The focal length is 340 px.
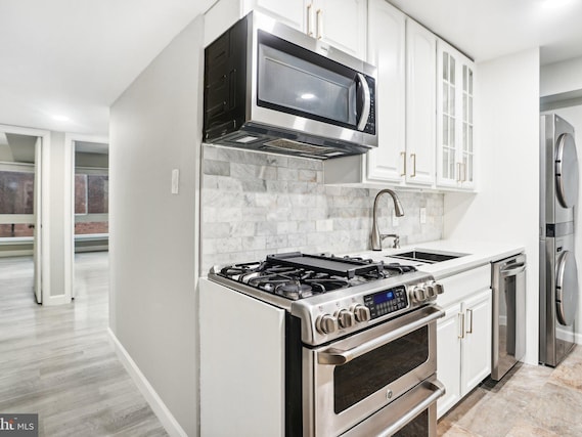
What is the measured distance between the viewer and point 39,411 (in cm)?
213

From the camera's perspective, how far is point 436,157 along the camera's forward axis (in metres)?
2.38

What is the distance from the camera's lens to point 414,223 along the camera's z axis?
284 cm

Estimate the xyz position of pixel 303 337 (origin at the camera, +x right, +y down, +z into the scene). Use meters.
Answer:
(0.04, 0.37, 1.05)

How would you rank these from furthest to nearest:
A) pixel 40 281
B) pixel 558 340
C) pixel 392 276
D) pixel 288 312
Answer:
pixel 40 281 → pixel 558 340 → pixel 392 276 → pixel 288 312

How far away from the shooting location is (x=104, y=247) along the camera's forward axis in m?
9.30

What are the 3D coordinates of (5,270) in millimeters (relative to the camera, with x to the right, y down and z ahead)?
(-5463, 1000, 6598)

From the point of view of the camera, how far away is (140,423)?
202 cm

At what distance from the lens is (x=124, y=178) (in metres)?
2.72

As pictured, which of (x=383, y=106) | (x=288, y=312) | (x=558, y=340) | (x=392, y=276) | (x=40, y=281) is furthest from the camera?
(x=40, y=281)

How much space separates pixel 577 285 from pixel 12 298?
6.56 metres

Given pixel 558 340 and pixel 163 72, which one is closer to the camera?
pixel 163 72

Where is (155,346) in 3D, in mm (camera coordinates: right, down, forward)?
(-836, 792, 2124)

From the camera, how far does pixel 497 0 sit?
198cm

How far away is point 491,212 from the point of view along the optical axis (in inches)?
113

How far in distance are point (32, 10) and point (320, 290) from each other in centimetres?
197

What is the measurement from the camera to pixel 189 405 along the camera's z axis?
171 cm

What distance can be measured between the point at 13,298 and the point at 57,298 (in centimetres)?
89

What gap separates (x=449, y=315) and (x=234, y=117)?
4.91ft

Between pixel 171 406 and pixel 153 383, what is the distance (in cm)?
31

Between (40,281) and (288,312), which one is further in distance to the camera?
(40,281)

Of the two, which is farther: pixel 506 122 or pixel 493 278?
pixel 506 122

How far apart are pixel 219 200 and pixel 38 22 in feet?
4.51
